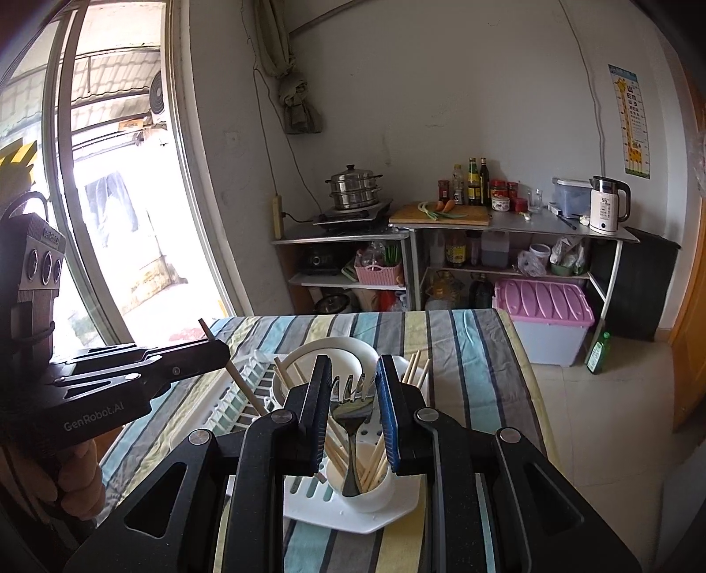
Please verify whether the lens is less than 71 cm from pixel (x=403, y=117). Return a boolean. False
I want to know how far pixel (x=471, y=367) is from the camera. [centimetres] 41.3
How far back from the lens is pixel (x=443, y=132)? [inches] 48.0
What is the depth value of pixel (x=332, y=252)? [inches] 58.6
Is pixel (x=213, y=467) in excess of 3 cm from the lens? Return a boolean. True
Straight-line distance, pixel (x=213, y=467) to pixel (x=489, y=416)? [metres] 0.374
